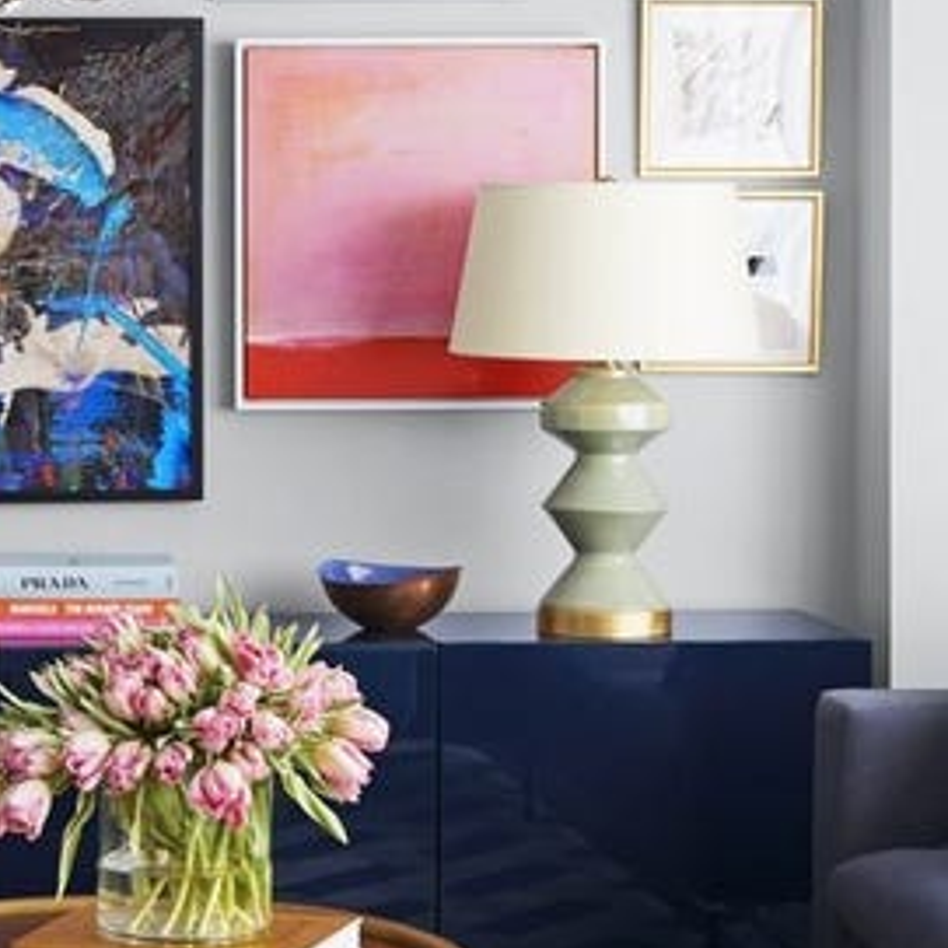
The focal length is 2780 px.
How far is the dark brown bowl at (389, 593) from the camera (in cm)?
393.9
